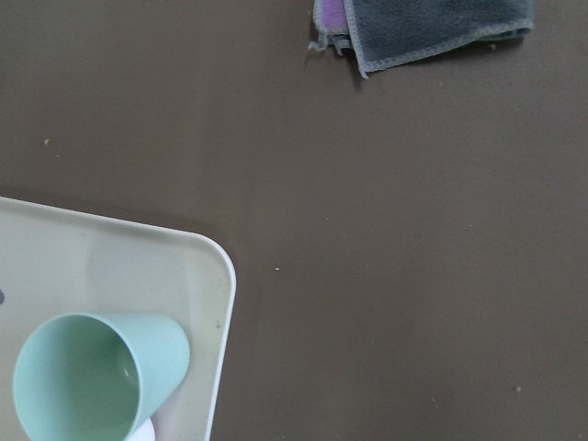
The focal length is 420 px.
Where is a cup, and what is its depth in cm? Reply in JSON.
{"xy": [95, 374], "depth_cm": 27.6}
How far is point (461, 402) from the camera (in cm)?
26.0
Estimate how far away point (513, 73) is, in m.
0.259
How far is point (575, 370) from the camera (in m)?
0.248
